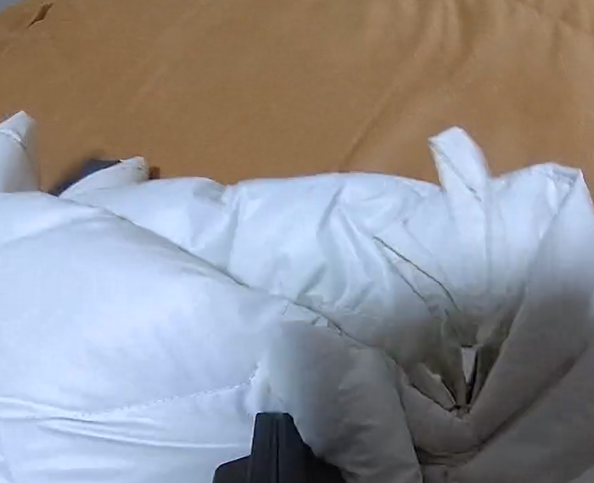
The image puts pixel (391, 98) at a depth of 24 cm.
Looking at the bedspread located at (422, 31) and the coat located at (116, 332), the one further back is the bedspread.
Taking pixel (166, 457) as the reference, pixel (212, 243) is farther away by 7 cm.
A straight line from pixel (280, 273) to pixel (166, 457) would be 8 cm long.
